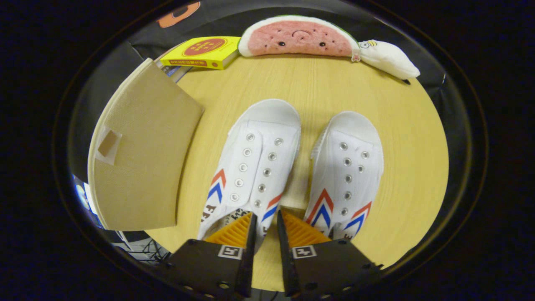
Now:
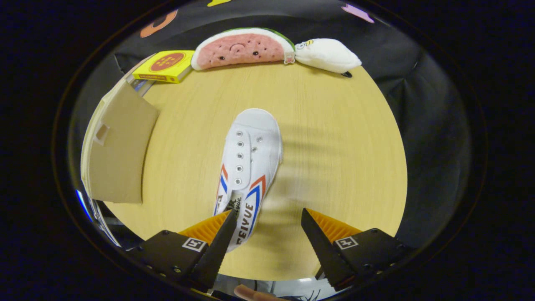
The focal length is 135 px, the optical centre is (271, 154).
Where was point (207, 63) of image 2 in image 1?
[261, 48]
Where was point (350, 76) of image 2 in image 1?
[409, 84]
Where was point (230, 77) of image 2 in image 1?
[294, 68]
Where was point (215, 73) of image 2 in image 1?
[270, 61]
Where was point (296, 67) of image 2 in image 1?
[362, 66]
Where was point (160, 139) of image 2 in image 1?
[203, 140]
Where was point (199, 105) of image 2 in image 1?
[261, 97]
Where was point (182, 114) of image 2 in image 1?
[236, 107]
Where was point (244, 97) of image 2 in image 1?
[322, 94]
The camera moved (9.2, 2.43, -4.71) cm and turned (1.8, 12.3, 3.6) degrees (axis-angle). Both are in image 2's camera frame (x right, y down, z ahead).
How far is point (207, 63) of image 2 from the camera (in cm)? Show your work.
Match in image 1: (261, 48)
Lens distortion: too large to triangulate
Depth ≈ 25.6 cm
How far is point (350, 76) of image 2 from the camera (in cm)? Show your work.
Match in image 1: (409, 84)
Lens distortion: too large to triangulate
Depth ≈ 28.2 cm
